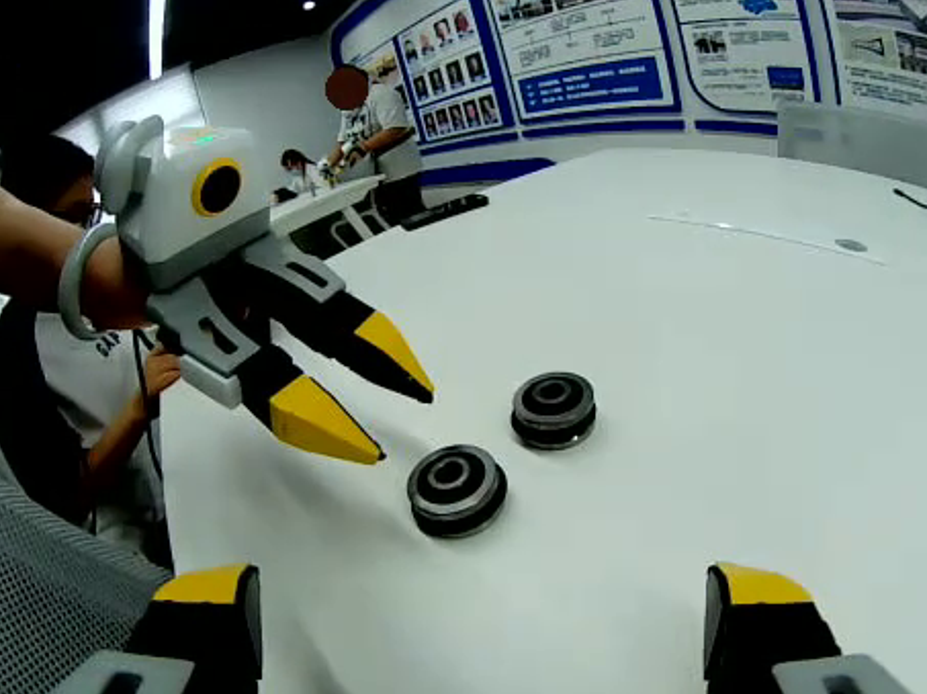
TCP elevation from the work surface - 3.5 cm.
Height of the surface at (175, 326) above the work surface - 11.6 cm.
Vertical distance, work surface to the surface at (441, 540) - 0.0 cm.
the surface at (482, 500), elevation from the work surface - 1.6 cm.
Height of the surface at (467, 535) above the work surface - 0.0 cm.
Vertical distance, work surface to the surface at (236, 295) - 10.7 cm.
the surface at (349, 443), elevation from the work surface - 5.5 cm.
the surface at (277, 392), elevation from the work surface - 7.8 cm.
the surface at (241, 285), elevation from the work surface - 11.2 cm.
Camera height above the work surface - 15.3 cm.
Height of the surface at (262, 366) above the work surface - 8.6 cm.
